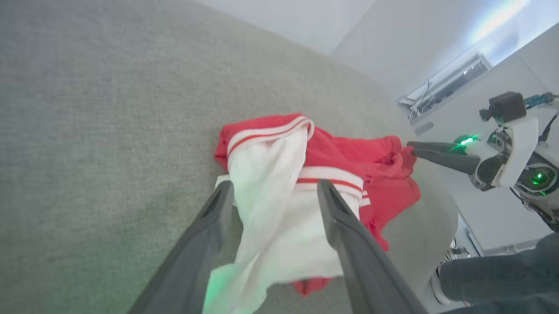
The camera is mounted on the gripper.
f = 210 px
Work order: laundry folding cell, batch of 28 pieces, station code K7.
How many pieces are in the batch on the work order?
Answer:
The batch has 28 pieces.
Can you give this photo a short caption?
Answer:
Robot arms handling red and white fabric
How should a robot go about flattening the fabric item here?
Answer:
Grip it gently by two edges or corners, lift it, and spread it out slowly without pulling hard.
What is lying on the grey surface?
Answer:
A crumpled red and white cloth
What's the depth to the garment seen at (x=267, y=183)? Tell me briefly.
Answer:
It's about 0.128 m away.
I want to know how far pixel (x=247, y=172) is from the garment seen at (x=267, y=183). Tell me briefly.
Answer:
My estimate is 0.014 m.
